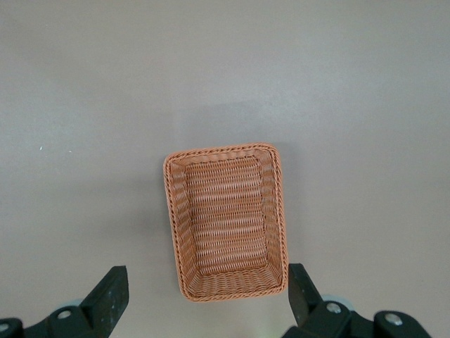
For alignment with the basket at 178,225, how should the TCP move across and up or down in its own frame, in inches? The gripper should go 3.5 inches to the left and 4.4 inches down.
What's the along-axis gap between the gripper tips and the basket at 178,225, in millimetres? That'd be 423 millimetres.
